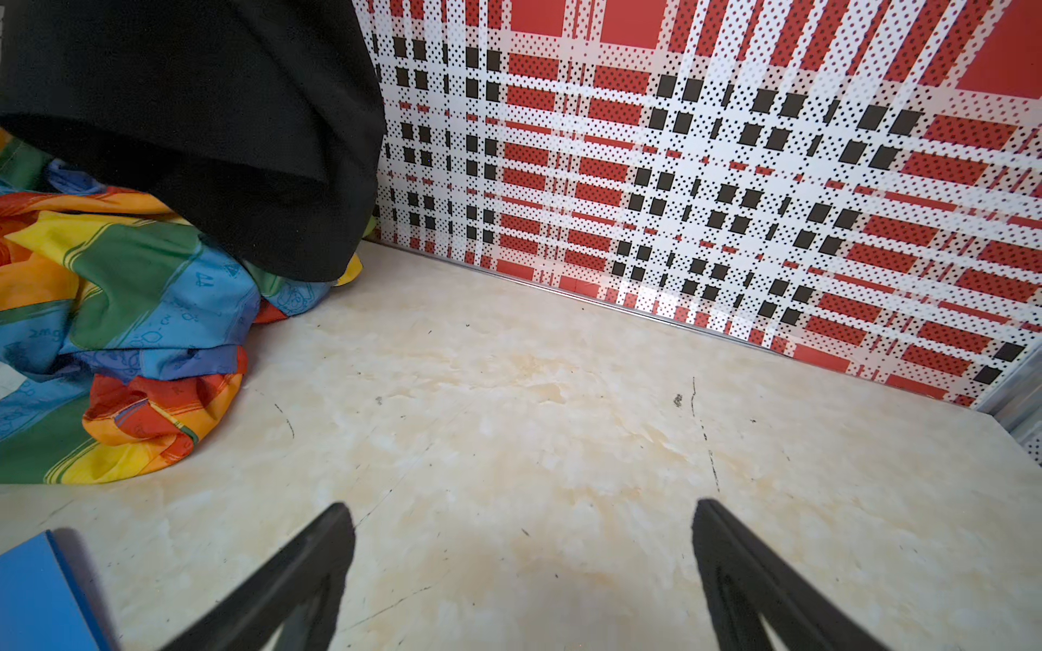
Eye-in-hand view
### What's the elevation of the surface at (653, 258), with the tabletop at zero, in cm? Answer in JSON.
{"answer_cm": 6.1}

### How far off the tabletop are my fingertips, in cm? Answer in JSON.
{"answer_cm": 17.8}

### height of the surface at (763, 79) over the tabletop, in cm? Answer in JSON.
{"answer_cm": 28.6}

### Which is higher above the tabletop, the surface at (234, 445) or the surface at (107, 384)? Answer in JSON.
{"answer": "surface at (107, 384)"}

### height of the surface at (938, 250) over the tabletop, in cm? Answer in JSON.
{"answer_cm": 15.4}

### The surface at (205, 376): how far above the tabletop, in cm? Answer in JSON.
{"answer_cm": 2.9}

